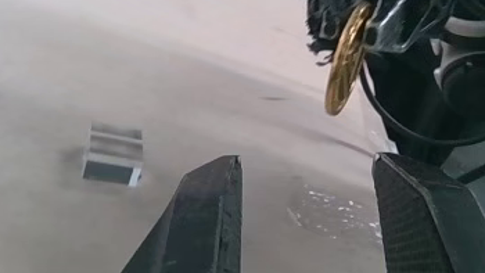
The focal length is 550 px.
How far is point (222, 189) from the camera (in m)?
0.079
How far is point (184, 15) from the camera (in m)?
0.482
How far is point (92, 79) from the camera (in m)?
0.350
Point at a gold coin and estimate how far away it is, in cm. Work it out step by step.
Position in the image: (348, 57)
Edge pixels: (329, 114), (366, 2)
Apparent size = √((366 − 329)² + (114 − 2)²) = 118 px
Real size ≈ 2.4 cm
Distance from the camera = focal length × real size / apparent size = 550 × 2.4 / 118 = 11.2 cm
